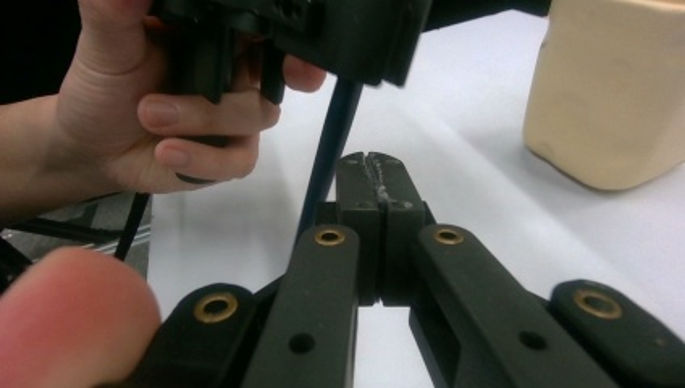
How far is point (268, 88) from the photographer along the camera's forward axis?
0.16m

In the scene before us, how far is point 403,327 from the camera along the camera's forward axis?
177 mm

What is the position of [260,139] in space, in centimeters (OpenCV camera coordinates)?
(-7.5, -5.0, 32.5)

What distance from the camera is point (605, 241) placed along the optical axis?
0.20 meters

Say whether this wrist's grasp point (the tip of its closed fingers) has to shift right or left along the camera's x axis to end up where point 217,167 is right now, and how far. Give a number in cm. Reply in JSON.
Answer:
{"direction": "left", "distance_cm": 6.6}

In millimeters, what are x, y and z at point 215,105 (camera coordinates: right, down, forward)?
(-54, -37, 149)

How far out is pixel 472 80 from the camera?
360 mm

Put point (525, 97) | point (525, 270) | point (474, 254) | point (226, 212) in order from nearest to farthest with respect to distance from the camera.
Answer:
point (474, 254), point (525, 270), point (226, 212), point (525, 97)

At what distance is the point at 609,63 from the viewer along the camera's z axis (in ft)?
0.59

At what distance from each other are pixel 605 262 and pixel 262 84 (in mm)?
201

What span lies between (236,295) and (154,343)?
14 mm

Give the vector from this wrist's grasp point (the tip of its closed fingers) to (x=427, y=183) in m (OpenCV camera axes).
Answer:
(0.053, -0.014, 0.142)

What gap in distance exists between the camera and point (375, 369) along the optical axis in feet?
0.54

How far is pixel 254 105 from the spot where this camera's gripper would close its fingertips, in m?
0.08

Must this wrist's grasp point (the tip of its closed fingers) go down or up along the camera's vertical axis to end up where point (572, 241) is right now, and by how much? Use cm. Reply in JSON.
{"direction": "down", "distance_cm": 2.1}

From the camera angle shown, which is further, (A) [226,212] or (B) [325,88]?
(B) [325,88]

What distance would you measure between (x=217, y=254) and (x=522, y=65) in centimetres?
35.4

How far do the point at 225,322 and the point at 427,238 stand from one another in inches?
1.61

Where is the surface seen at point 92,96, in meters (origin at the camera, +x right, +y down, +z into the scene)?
(-0.106, -0.042, 0.149)

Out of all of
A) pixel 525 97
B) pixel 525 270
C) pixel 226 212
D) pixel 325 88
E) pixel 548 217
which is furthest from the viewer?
pixel 325 88

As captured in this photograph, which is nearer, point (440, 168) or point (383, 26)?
point (383, 26)

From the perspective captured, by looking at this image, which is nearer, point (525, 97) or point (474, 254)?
point (474, 254)

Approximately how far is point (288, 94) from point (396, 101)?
0.395ft

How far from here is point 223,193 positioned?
27.5cm

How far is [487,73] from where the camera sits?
1.206 ft

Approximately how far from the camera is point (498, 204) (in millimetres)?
230
